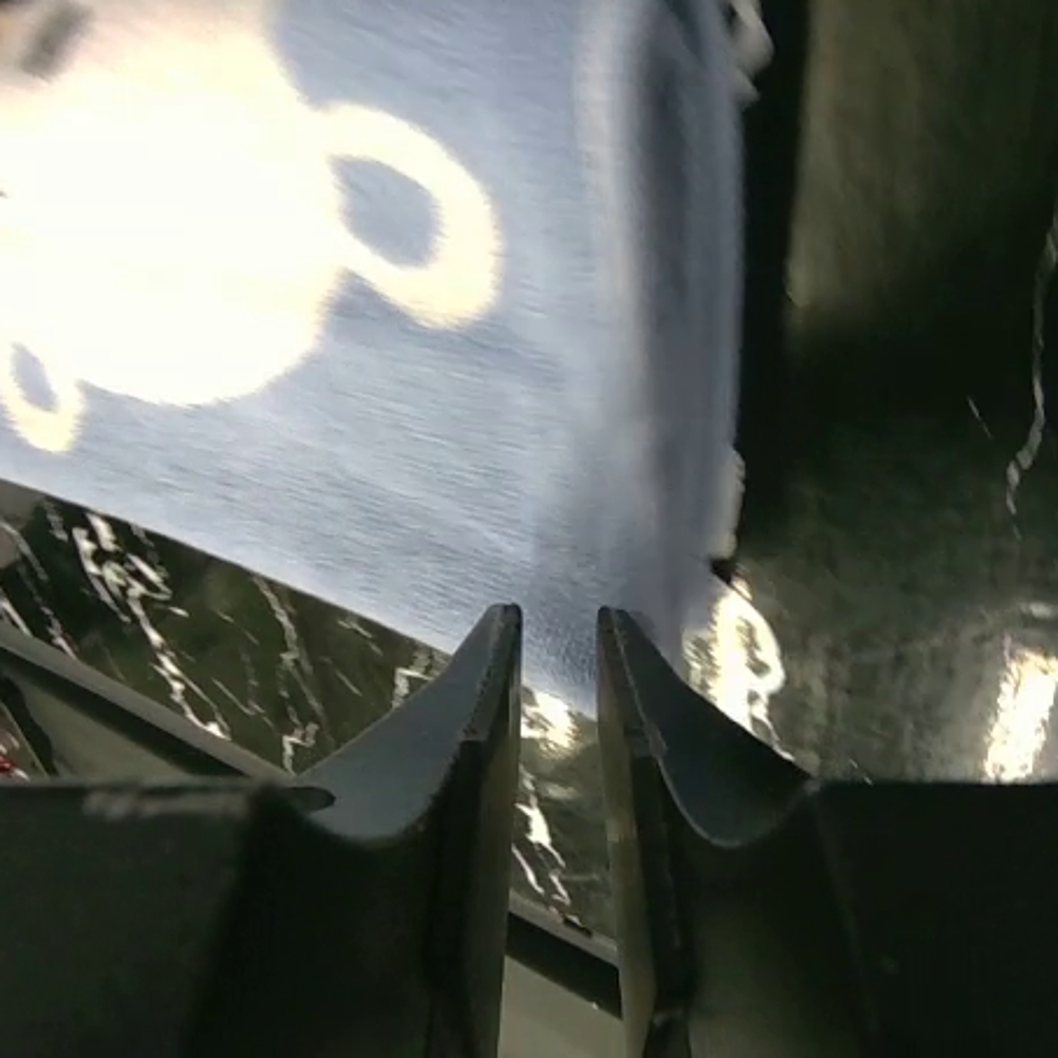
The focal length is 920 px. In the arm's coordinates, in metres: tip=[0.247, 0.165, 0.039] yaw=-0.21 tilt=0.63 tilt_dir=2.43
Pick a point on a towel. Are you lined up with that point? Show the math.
Towel: at (321, 265)
Where the gripper would land if it went straight down: (600, 581)
Gap right in the image ≈ -0.055 m
Gap up in the image ≈ 0.048 m
Image right, in the arm's axes = (cos(yaw), sin(yaw)) = (cos(-0.21), sin(-0.21)) = (0.978, -0.208)
Image up, in the arm's axes = (-sin(yaw), cos(yaw)) = (0.208, 0.978)
Move = gap right · image right + gap up · image up = -0.055 · (0.978, -0.208) + 0.048 · (0.208, 0.978) = (-0.044, 0.058) m
Goal = tip + move = (0.247, 0.165) + (-0.044, 0.058) = (0.203, 0.223) m
Length of the move = √((-0.044)² + 0.058²) = 0.073 m
Lined up (within 0.02 m)? 0.073 ≥ 0.02, so no
